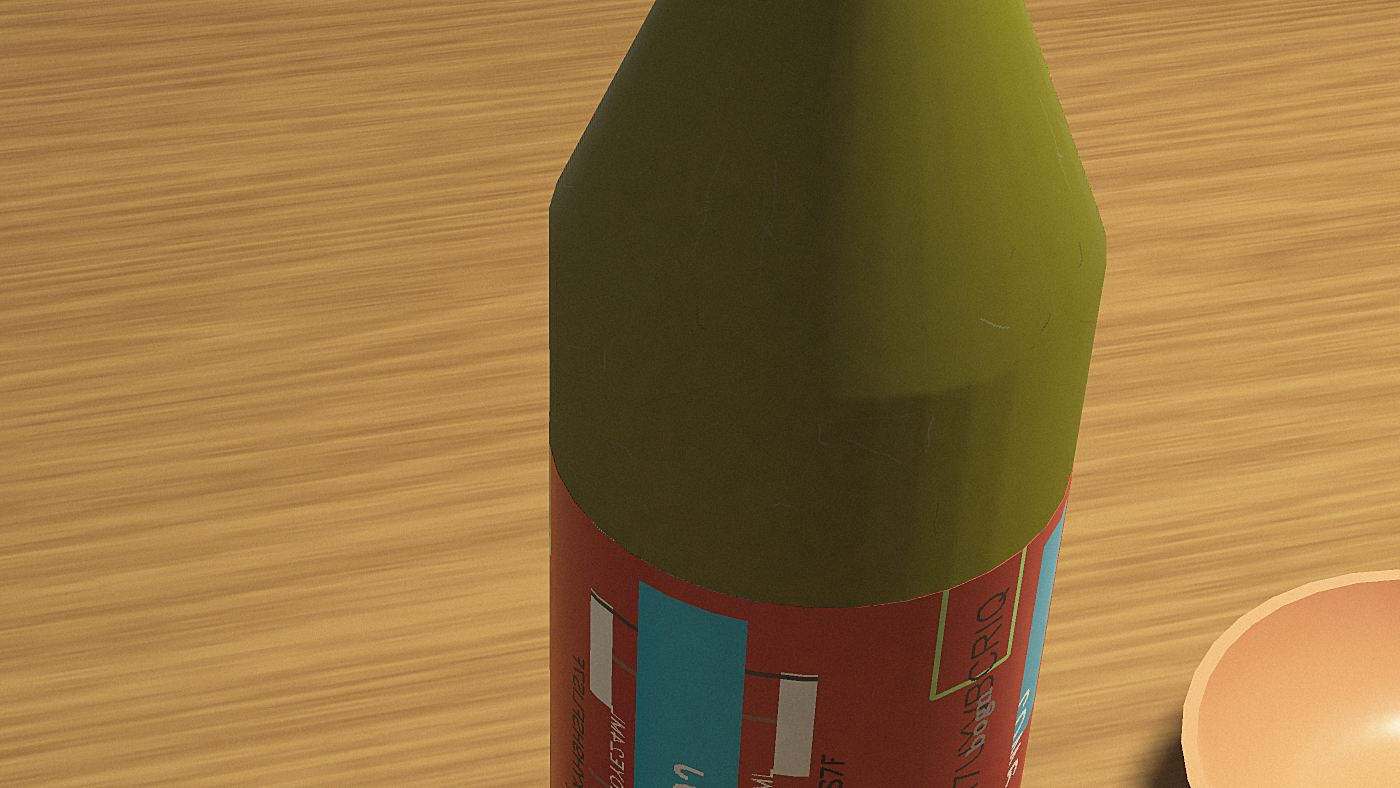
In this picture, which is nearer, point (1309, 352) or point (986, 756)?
point (986, 756)

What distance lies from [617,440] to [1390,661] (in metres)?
0.253

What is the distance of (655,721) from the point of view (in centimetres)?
36.3

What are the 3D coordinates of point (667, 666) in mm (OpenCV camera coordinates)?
(-5, 38, 355)

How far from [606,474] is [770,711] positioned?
0.041m

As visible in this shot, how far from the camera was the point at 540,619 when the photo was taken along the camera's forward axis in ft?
1.809

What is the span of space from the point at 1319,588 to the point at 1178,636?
1.53 inches

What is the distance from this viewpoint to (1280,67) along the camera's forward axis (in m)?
0.741

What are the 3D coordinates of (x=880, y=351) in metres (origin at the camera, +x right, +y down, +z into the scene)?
(0.022, -0.005, 0.316)

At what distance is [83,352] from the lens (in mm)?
618

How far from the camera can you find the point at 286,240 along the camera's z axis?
0.657 metres

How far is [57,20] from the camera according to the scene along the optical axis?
73.8cm

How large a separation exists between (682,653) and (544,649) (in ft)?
0.642

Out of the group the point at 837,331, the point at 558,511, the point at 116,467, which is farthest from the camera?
the point at 116,467

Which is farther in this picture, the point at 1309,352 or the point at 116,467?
the point at 1309,352

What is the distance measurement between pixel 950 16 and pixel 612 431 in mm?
72

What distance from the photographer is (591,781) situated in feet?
1.260

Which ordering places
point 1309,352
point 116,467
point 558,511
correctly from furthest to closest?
point 1309,352, point 116,467, point 558,511

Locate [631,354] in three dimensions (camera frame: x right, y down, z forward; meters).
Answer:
(-0.009, -0.005, 0.326)

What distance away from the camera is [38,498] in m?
0.576

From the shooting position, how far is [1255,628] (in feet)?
1.698

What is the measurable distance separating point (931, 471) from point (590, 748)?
82 millimetres

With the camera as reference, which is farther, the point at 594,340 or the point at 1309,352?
the point at 1309,352
